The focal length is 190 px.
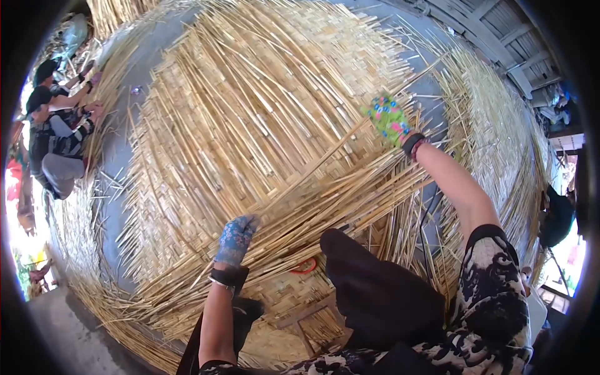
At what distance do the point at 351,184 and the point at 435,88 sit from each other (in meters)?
0.649

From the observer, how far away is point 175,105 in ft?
2.013

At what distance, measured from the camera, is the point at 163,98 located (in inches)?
23.14

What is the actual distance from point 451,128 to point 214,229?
3.465 feet

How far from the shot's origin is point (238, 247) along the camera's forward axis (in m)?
0.374

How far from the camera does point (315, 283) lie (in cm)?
62.9

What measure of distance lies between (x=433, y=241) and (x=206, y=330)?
32.21 inches

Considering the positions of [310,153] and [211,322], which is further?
[310,153]

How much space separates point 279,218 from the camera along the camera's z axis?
2.006 feet

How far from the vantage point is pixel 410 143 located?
0.336m

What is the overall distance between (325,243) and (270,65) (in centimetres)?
64.4

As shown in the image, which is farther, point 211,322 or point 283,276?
point 283,276

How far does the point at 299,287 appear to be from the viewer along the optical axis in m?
0.627

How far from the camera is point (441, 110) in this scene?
0.610 metres

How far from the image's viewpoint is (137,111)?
596 mm

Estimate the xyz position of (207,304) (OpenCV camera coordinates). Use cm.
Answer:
(-17.2, 21.5, 29.5)

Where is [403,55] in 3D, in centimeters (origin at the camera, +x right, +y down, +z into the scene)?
(49.4, -63.6, 61.5)

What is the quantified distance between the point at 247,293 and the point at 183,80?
0.903 metres

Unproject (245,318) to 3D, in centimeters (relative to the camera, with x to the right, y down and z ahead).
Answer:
(-17.5, 43.0, 53.6)

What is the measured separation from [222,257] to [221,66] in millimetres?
698
